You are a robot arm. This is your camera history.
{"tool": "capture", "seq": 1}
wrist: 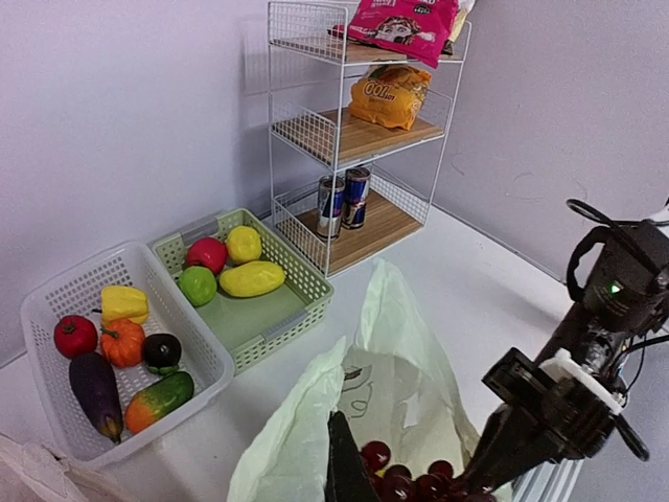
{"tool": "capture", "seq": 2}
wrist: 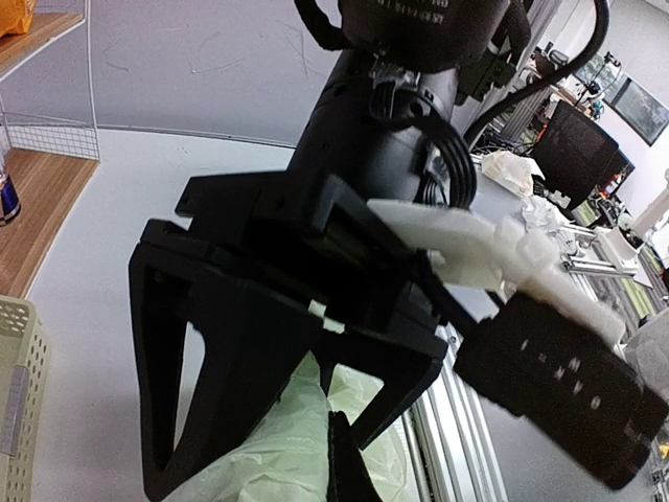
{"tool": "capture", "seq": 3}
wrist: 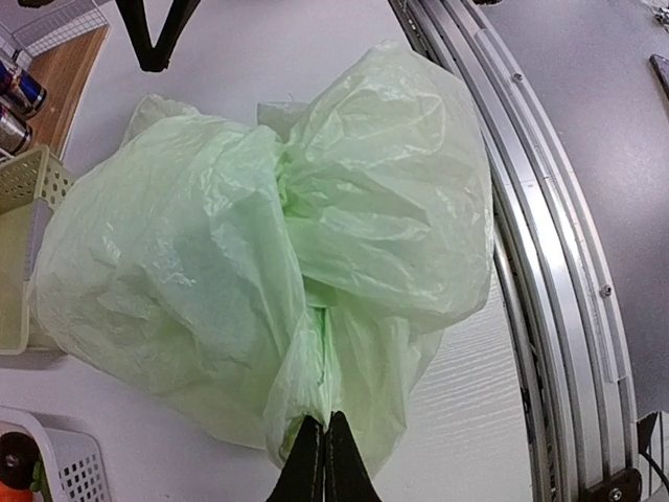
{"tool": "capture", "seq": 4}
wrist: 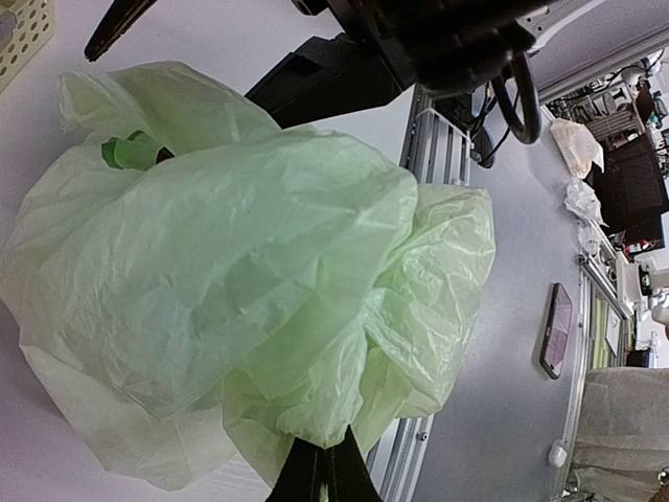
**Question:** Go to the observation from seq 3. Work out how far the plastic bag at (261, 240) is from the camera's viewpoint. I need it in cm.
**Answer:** 7.9

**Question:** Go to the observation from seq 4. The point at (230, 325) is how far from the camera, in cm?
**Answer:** 8.7

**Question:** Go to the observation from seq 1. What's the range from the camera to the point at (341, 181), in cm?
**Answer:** 69.4

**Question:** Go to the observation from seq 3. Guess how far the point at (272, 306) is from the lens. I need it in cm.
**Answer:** 8.1

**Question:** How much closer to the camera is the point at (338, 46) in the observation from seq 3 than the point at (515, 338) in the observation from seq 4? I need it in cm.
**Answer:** 9.0

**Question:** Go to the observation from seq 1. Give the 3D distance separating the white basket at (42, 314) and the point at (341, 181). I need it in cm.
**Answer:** 61.6

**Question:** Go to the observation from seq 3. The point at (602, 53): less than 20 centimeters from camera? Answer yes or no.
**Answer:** No.

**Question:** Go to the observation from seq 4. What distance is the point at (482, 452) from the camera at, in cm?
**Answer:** 38.8

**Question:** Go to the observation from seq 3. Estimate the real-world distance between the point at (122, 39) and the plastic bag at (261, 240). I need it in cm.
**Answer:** 55.8

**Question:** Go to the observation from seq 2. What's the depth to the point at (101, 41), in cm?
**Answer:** 45.7

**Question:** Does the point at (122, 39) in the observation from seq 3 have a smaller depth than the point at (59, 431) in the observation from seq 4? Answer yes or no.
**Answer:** No.

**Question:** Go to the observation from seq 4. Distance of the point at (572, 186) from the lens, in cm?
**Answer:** 65.9

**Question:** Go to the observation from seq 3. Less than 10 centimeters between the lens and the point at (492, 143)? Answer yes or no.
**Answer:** No.

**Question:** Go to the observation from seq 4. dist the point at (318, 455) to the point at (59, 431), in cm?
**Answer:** 25.1

